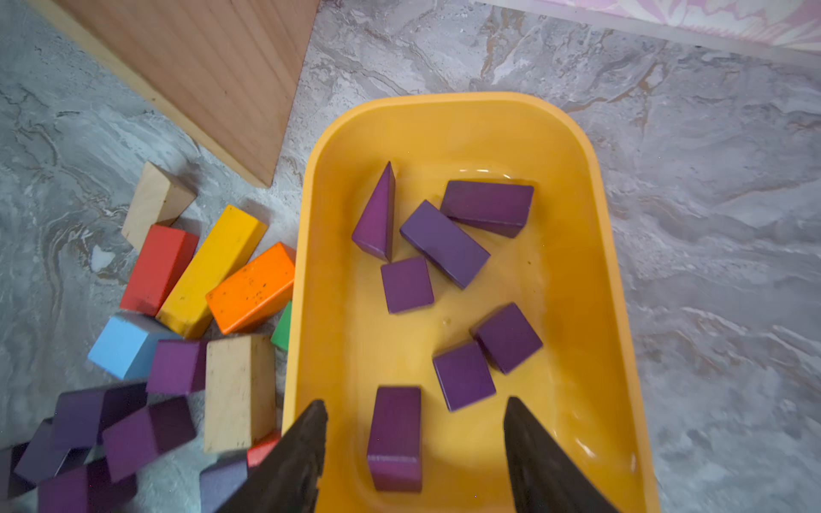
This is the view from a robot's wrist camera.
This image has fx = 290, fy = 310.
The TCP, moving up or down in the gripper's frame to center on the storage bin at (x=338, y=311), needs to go 1.2 in down.
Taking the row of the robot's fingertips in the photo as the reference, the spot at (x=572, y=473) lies below it.
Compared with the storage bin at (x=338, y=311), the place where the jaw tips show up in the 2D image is lower.
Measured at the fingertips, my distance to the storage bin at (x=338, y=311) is 4.2 in.
